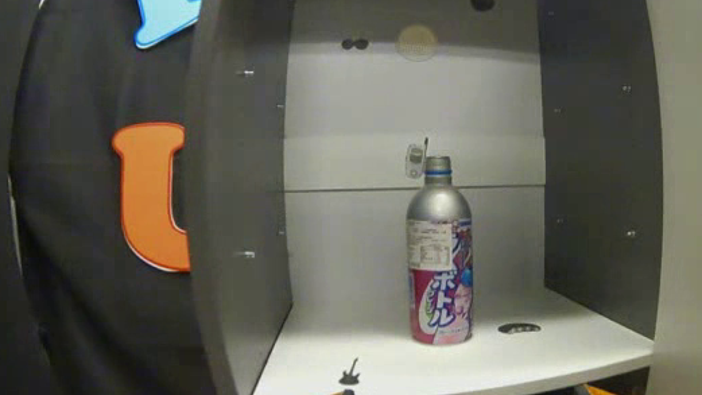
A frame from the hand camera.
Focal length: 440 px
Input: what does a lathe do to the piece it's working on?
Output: it spins the piece while a cutting tool shapes it.
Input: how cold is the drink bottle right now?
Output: i can't tell its temperature from a photo.
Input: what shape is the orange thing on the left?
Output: it's shaped like a letter u, though part of it is hidden.
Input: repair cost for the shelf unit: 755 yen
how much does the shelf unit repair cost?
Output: the repair costs 755 yen.
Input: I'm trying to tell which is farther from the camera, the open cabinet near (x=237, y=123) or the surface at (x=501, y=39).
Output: the surface at (x=501, y=39)
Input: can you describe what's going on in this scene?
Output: a silver and pink bottle with japanese writing stands on a white shelf inside an open compartment with dark grey sides. there are a few small dark decals around it, including one shaped like a guitar. off to the left, big blue and orange letter shapes show up against a black background.
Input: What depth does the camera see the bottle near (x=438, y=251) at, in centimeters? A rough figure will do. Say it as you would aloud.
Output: thirty-eight centimetres
